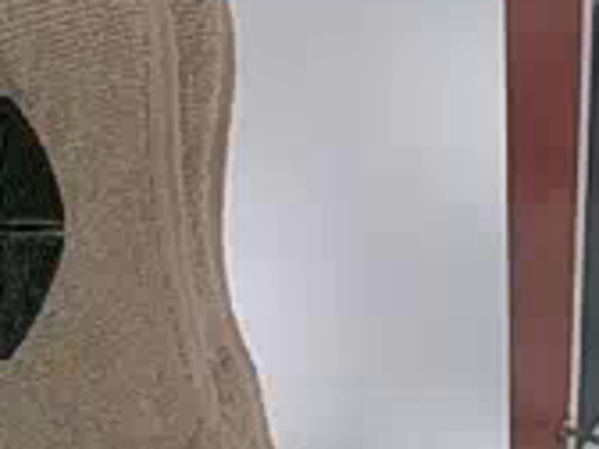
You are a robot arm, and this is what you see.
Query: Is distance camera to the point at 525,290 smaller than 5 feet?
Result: No
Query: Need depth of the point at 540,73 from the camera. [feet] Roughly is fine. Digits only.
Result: 9
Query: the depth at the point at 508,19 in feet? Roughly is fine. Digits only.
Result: 8
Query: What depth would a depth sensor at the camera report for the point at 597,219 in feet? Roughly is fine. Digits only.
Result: 11
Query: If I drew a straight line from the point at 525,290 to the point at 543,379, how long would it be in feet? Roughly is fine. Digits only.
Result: 2
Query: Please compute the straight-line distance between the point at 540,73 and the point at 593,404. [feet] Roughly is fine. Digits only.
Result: 7
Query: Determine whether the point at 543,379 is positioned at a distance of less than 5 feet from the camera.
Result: No
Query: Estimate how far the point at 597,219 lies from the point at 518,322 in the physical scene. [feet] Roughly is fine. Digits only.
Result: 3
